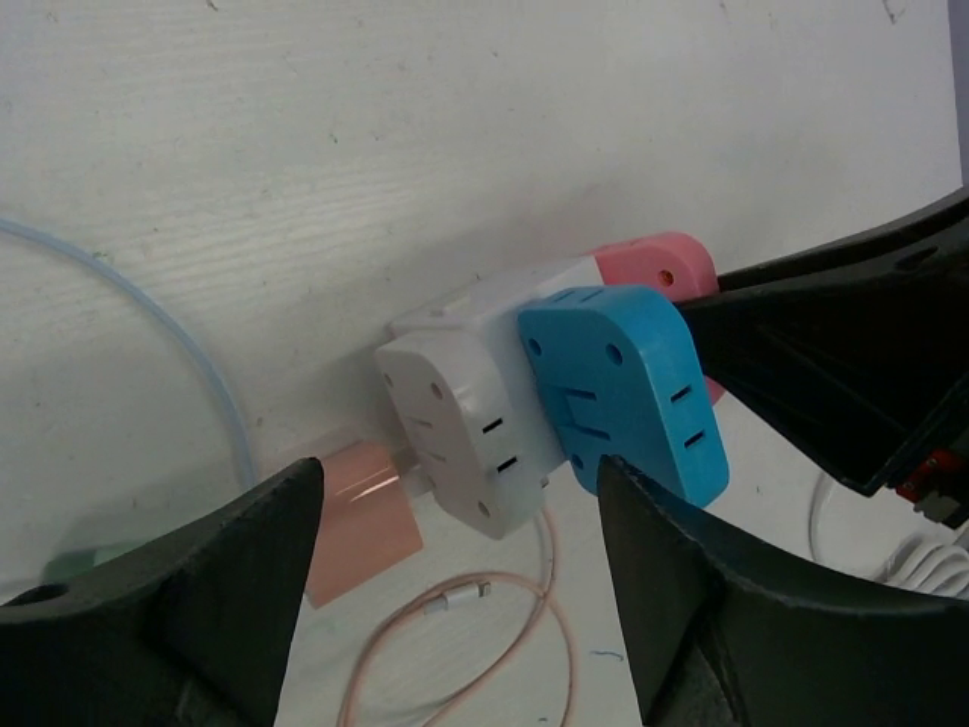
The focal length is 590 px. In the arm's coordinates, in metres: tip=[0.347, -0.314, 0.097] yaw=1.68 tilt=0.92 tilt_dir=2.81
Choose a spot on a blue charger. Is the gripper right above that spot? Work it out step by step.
Blue charger: pixel (610, 352)
Spot straight below the gripper: (358, 425)
Error right in the image ≈ 0.030 m
Error up in the image ≈ 0.029 m
Image right, in the arm's axes = (cos(yaw), sin(yaw)) = (cos(1.68), sin(1.68)) = (-0.109, 0.994)
Image up, in the arm's axes = (-sin(yaw), cos(yaw)) = (-0.994, -0.109)
Move = error right · image right + error up · image up = 0.030 · (-0.109, 0.994) + 0.029 · (-0.994, -0.109) = (-0.032, 0.027) m
Target = tip + move = (0.347, -0.314) + (-0.032, 0.027) = (0.315, -0.287) m
Distance to move = √((-0.032)² + 0.027²) = 0.042 m
Lined up (within 0.02 m)? 0.042 ≥ 0.02, so no
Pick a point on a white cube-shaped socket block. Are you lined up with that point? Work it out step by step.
White cube-shaped socket block: pixel (456, 370)
Spot straight below the gripper: (358, 425)
Error right in the image ≈ 0.007 m
Error up in the image ≈ 0.023 m
Image right, in the arm's axes = (cos(yaw), sin(yaw)) = (cos(1.68), sin(1.68)) = (-0.109, 0.994)
Image up, in the arm's axes = (-sin(yaw), cos(yaw)) = (-0.994, -0.109)
Move = error right · image right + error up · image up = 0.007 · (-0.109, 0.994) + 0.023 · (-0.994, -0.109) = (-0.024, 0.004) m
Target = tip + move = (0.347, -0.314) + (-0.024, 0.004) = (0.323, -0.310) m
Distance to move = √((-0.024)² + 0.004²) = 0.024 m
Lined up (within 0.02 m)? 0.024 ≥ 0.02, so no
